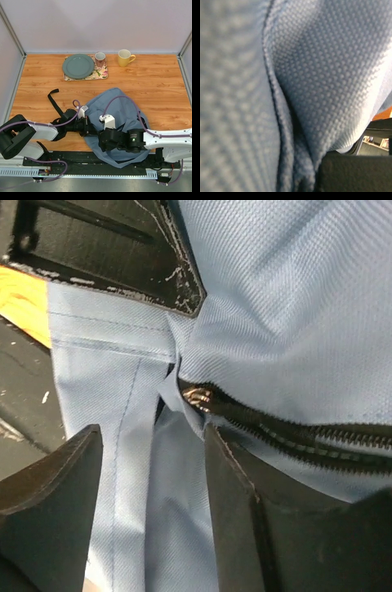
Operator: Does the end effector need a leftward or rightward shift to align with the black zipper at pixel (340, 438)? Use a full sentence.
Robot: Horizontally, the black zipper at pixel (340, 438) is offset from the gripper to the right.
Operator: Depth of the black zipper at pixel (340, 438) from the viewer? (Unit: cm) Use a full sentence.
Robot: The black zipper at pixel (340, 438) appears at a camera distance of 13.6 centimeters.
